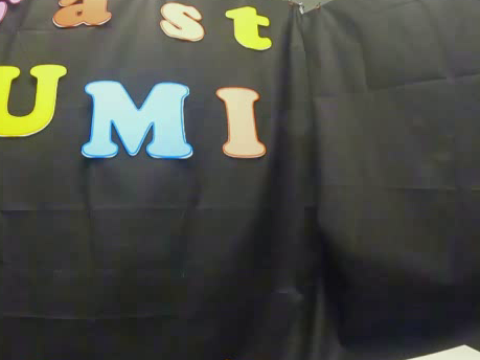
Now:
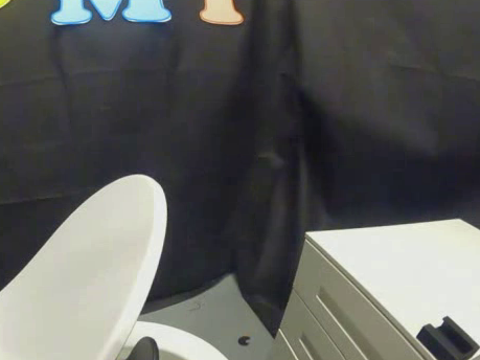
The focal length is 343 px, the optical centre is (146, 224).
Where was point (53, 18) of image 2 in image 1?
[84, 149]
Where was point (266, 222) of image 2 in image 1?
[280, 353]
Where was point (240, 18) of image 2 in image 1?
[262, 149]
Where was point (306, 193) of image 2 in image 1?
[322, 327]
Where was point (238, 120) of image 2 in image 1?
[258, 256]
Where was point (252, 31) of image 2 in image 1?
[275, 161]
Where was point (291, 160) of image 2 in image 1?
[309, 295]
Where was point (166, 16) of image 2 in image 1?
[188, 152]
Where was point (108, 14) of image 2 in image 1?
[133, 149]
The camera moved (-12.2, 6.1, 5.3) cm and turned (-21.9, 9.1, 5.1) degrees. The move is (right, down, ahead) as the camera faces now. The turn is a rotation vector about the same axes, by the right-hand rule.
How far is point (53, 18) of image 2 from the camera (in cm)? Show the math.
Same point in image 1: (84, 149)
Lens distortion: too large to triangulate
Estimated depth ≈ 78.4 cm
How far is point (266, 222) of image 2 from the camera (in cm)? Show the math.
Same point in image 1: (280, 353)
Lens distortion: too large to triangulate
Estimated depth ≈ 122.5 cm
